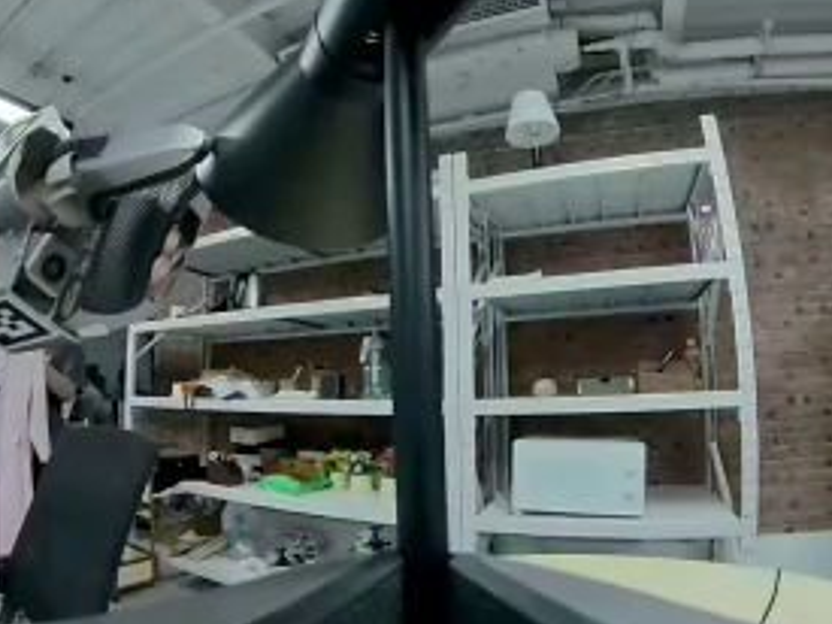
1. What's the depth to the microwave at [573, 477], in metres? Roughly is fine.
1.41 m
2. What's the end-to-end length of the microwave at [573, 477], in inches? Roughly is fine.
17 in
